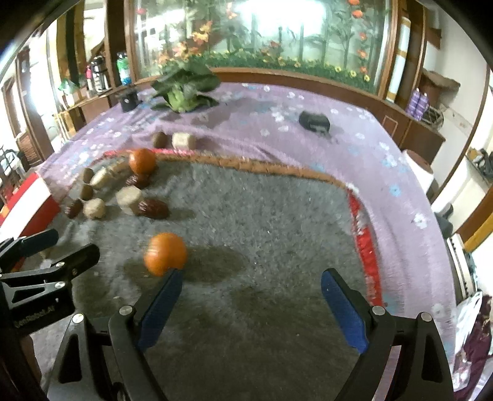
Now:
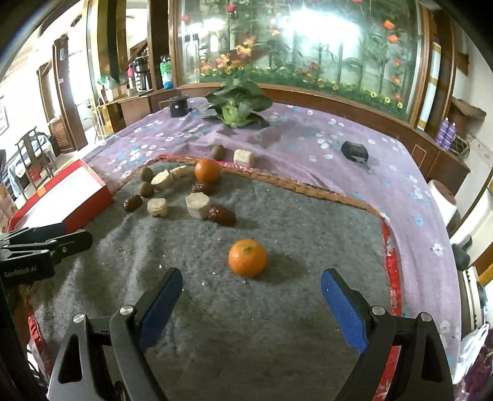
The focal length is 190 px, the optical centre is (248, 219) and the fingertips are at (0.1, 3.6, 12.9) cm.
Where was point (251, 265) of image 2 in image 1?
[168, 262]
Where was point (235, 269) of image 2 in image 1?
[153, 268]
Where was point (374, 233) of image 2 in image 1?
[340, 207]
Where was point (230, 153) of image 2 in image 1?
[171, 139]
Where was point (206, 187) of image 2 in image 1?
[141, 179]
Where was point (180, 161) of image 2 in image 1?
[121, 156]
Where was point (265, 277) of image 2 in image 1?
[199, 275]
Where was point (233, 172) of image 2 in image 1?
[171, 158]
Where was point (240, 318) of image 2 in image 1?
[176, 326]
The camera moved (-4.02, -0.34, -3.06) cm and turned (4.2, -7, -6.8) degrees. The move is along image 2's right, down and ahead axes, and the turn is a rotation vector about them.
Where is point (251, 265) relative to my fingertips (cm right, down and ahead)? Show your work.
In image 1: (168, 262)
Lens distortion: small
With the camera's turn undone = (168, 262) rotated by (-4.2, 7, 6.8) degrees = (188, 266)
Disparity in x = 188 - 251 = -63 px
Pixels from centre = 188 - 248 = -60 px
Depth = (focal length * move right - pixels from centre * move ahead) / disparity = (190 * (-4.02) - (-60) * (-3.06)) / (-63) = (-763.8 - 183.6) / (-63) = -947.4 / (-63) = 15.0 cm
Right of the camera = (x - centre x) * depth / focal length = (251 - 248) * 15.0 / 190 = 0.2 cm
Down from the camera = (y - centre y) * depth / focal length = (265 - 219) * 15.0 / 190 = 3.6 cm
Offset = (right, down, depth) - fingertips = (0.2, 3.6, 15.0) - (0.1, 3.6, 12.9) = (0.1, 0.0, 2.1) cm
Between the fingers? no
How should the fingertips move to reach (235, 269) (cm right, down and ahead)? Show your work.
In image 1: (153, 268)
Lens distortion: too large to triangulate
Depth ~ 15.9 cm
Right of the camera = (x - centre x) * depth / focal length = (235 - 248) * 15.9 / 190 = -1.1 cm
Down from the camera = (y - centre y) * depth / focal length = (269 - 219) * 15.9 / 190 = 4.2 cm
Offset = (right, down, depth) - fingertips = (-1.1, 4.2, 15.9) - (0.1, 3.6, 12.9) = (-1.2, 0.6, 3.0) cm
Between the fingers? no
